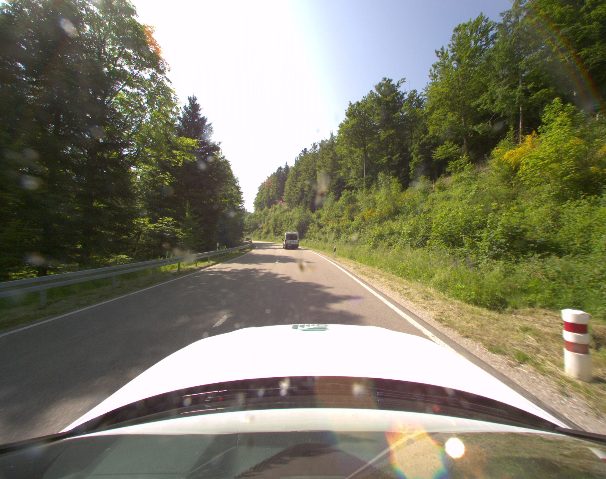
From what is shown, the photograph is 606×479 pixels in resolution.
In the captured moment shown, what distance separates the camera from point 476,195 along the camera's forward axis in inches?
681

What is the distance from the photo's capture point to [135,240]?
14.5m

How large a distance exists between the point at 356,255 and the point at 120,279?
14258mm

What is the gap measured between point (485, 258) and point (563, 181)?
7.99 m

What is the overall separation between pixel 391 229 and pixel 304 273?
13405 millimetres

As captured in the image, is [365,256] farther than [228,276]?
Yes

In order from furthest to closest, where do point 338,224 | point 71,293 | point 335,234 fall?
point 338,224, point 335,234, point 71,293

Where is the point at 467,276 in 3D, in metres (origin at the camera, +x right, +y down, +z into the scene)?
(4.60, 1.09, 6.49)

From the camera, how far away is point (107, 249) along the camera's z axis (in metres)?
12.2

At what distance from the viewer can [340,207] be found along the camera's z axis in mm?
43181

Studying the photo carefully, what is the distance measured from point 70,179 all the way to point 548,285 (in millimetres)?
20188

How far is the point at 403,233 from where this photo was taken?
53.7 ft

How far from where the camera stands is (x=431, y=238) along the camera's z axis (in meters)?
12.5

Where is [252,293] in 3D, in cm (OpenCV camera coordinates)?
(-157, 159, 654)

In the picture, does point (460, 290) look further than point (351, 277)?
No

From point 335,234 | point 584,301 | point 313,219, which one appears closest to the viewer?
point 584,301

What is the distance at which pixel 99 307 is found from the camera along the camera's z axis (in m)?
5.55

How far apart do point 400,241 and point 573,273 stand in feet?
34.9

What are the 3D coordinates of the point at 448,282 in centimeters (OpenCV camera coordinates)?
(435, 135, 698)

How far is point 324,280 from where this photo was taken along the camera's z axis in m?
8.45

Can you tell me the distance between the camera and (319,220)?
52914 mm

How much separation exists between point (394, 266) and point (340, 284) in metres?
3.99
